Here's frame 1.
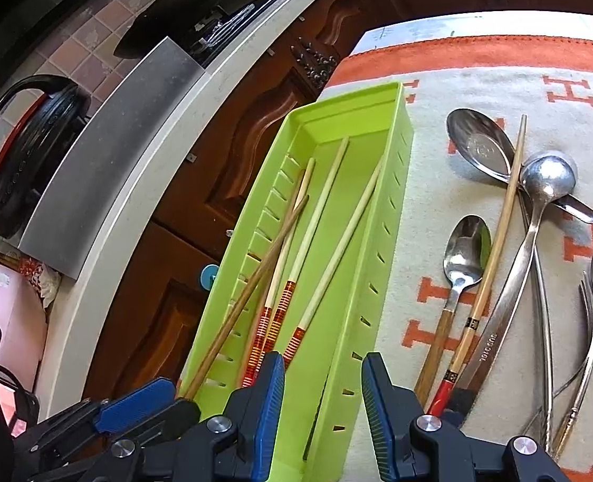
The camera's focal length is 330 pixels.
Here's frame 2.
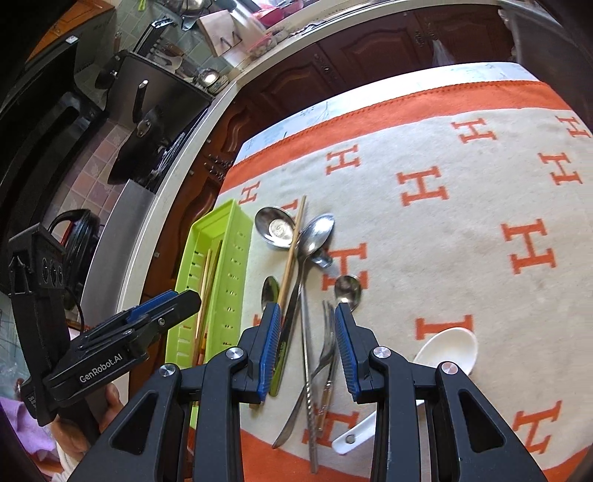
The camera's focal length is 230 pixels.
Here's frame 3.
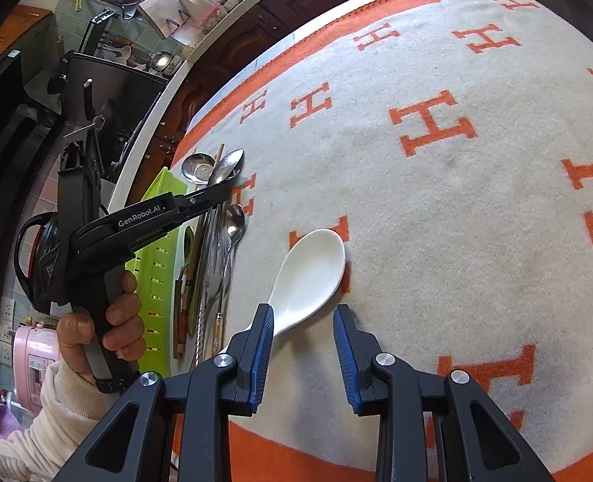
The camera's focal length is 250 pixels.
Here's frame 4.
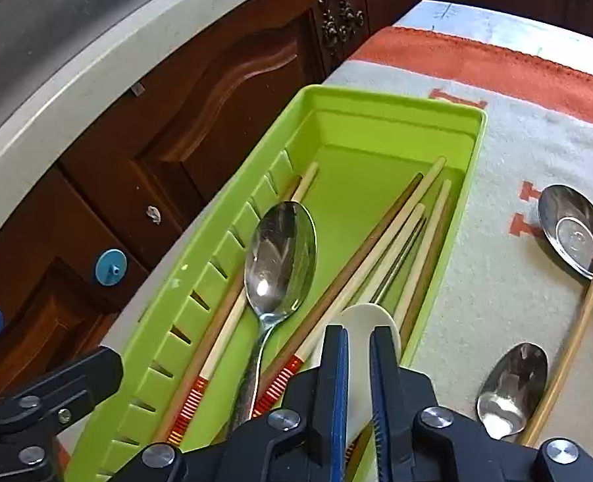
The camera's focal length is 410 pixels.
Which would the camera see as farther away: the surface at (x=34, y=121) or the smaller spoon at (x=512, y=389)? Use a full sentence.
Between the surface at (x=34, y=121) and the smaller spoon at (x=512, y=389), the object deeper in the scene is the surface at (x=34, y=121).
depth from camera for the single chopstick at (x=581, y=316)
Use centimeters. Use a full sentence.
Measured from the camera, the single chopstick at (x=581, y=316) is 15.8 centimetres away.
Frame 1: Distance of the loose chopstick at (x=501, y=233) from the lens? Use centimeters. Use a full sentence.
Along the camera's viewing axis, the loose chopstick at (x=501, y=233) is 16.3 centimetres out.
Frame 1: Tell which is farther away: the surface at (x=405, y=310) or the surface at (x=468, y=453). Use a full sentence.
Between the surface at (x=405, y=310) and the surface at (x=468, y=453), the object deeper in the scene is the surface at (x=405, y=310).
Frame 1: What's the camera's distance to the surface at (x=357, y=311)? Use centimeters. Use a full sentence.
Seen from the camera, the surface at (x=357, y=311) lies at a depth of 16.7 centimetres.
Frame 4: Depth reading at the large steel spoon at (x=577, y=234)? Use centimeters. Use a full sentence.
The distance from the camera to the large steel spoon at (x=577, y=234) is 18.8 centimetres.
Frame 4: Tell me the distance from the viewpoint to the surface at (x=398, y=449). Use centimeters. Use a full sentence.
Measured from the camera, the surface at (x=398, y=449) is 7.1 centimetres away.
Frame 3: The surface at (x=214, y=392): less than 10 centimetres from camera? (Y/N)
Y
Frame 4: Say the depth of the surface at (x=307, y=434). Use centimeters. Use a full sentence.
The camera sees the surface at (x=307, y=434) at a depth of 7.8 centimetres.
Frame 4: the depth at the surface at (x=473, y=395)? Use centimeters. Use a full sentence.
The surface at (x=473, y=395) lies at roughly 16.4 centimetres from the camera.
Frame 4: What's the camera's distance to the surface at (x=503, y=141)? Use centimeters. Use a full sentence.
The surface at (x=503, y=141) is at a depth of 24.5 centimetres.
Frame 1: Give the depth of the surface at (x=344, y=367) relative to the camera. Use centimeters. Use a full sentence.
Along the camera's viewing axis, the surface at (x=344, y=367) is 15.2 centimetres out.
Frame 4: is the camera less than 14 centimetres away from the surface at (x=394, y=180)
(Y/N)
N
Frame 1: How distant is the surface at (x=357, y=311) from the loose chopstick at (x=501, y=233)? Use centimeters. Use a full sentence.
The vector from the loose chopstick at (x=501, y=233) to the surface at (x=357, y=311) has a length of 9.8 centimetres.
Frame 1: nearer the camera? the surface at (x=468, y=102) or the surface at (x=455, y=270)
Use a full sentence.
Looking at the surface at (x=468, y=102) and the surface at (x=455, y=270), the camera sits closer to the surface at (x=455, y=270).
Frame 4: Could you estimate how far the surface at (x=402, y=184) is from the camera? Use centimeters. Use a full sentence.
Looking through the camera, the surface at (x=402, y=184) is about 24.1 centimetres away.
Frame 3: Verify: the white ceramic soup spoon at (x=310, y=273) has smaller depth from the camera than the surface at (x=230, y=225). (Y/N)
Y
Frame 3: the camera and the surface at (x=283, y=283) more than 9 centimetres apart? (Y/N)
Y
